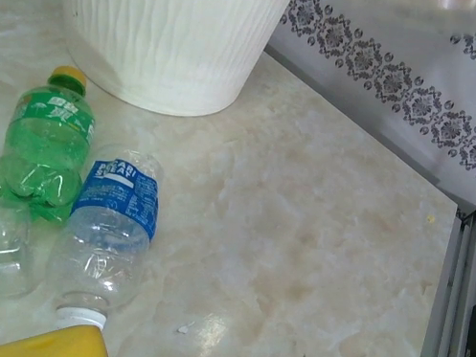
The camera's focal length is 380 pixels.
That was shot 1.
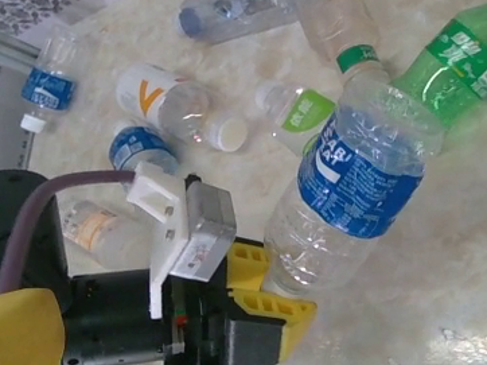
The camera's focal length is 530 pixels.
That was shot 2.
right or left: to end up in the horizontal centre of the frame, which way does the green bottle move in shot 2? left
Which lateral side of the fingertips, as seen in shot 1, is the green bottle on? left
